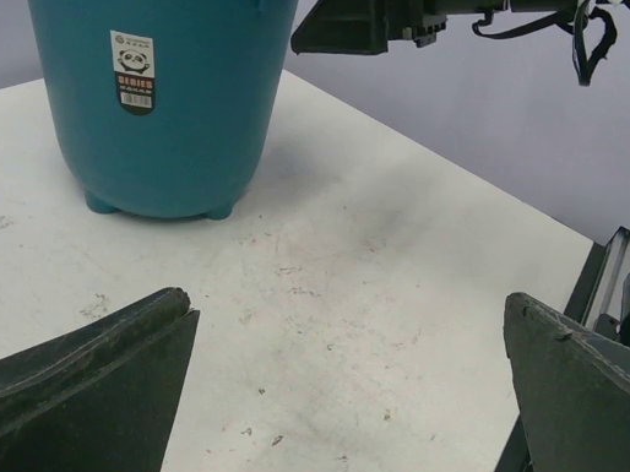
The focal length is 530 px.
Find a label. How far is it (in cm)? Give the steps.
Pixel: (130, 47)
Opposite edges: (115, 74), (154, 70)
Apparent size = √((154 - 115)² + (74 - 70)²) = 39 px
True size ≈ 3.1 cm
Depth = focal length · true size / apparent size = 530 · 3.1 / 39 = 42.1 cm
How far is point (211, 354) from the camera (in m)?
0.452
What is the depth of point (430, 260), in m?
0.617
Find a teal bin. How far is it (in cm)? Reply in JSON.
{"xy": [162, 26], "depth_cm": 38.3}
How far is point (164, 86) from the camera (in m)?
0.418
